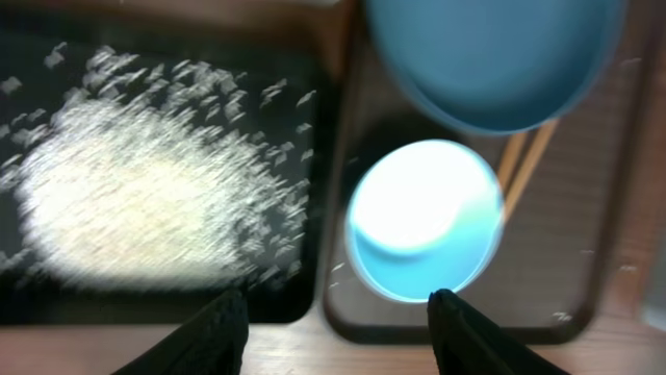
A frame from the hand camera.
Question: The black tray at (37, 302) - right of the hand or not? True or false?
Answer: false

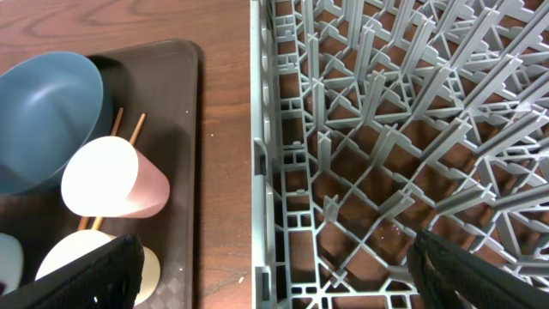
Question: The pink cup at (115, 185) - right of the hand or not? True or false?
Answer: false

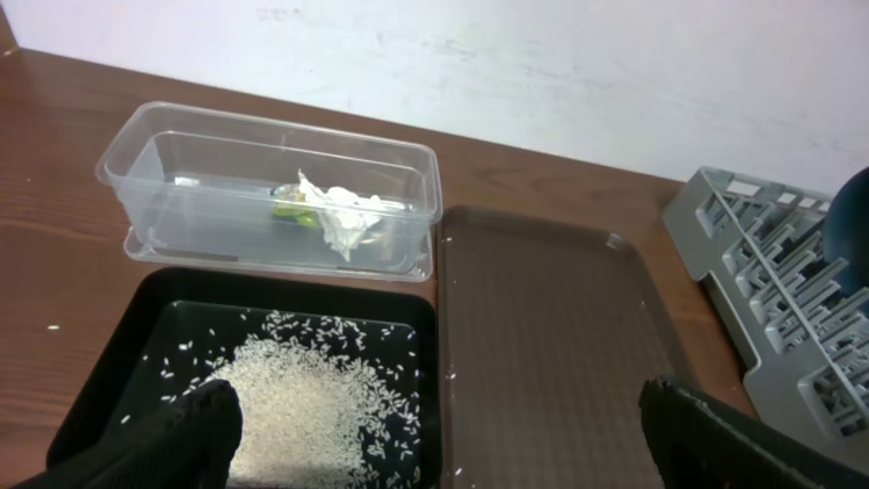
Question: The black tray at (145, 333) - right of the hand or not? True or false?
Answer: false

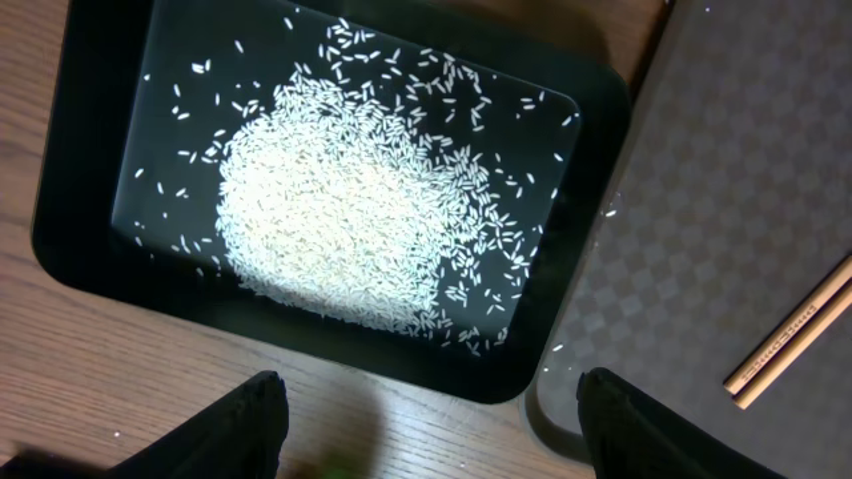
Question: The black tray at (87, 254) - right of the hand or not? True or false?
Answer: false

